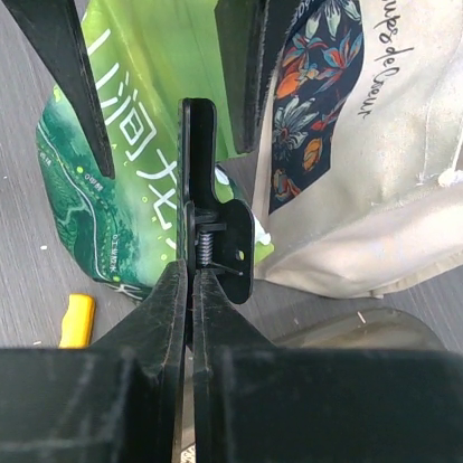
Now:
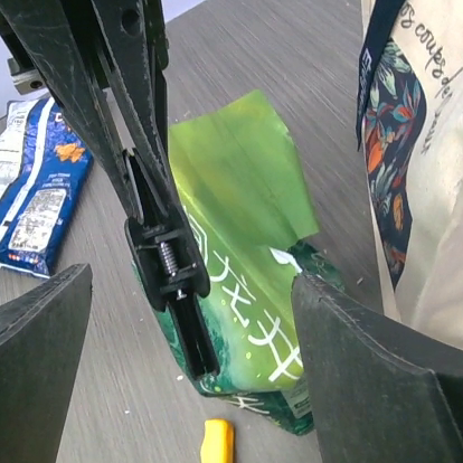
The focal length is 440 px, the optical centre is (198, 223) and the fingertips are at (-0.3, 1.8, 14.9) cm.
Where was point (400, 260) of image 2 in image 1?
[292, 192]
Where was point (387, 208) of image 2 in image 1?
[297, 144]
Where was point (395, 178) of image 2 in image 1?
[315, 121]
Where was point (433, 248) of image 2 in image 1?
[346, 205]
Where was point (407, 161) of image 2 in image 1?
[336, 112]
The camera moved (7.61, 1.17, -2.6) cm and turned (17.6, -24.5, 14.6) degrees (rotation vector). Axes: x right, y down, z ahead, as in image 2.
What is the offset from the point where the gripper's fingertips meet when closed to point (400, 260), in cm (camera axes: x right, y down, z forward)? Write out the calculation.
Match in image 1: (292, 192)
Lens distortion: small
Without the rotation = (292, 192) rotated by (-17.6, 24.5, -14.6) degrees = (533, 281)
Parallax in x = 533 - 400 = 133 px
Pixels from centre = 533 - 198 = 335 px
Depth = (focal length * move right - pixels from centre * move ahead) / parallax = (440 * 7.61 - 335 * (-2.6)) / 133 = (3348.4 - (-871)) / 133 = 4219.4 / 133 = 31.7 cm
Right of the camera ≈ 14.7 cm
Down from the camera ≈ 2.7 cm
Offset = (right, down, depth) - fingertips = (14.7, 2.7, 31.7) - (-0.3, 1.8, 14.9) = (15.0, 0.9, 16.8) cm
Is that point where the fingertips would close? no
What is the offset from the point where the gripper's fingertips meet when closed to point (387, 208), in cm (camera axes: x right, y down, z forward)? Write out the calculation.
Match in image 1: (297, 144)
Lens distortion: small
Without the rotation = (297, 144) rotated by (-17.6, 24.5, -14.6) degrees = (515, 225)
Parallax in x = 515 - 387 = 128 px
Pixels from centre = 515 - 198 = 317 px
Depth = (focal length * move right - pixels from centre * move ahead) / parallax = (440 * 7.61 - 317 * (-2.6)) / 128 = (3348.4 - (-824.2)) / 128 = 4172.6 / 128 = 32.6 cm
Right of the camera = (x - centre x) * depth / focal length = (387 - 198) * 32.6 / 440 = 14.0 cm
Down from the camera = (y - centre y) * depth / focal length = (208 - 223) * 32.6 / 440 = -1.1 cm
Offset = (right, down, depth) - fingertips = (14.0, -1.1, 32.6) - (-0.3, 1.8, 14.9) = (14.3, -2.9, 17.7) cm
Is that point where the fingertips would close? no
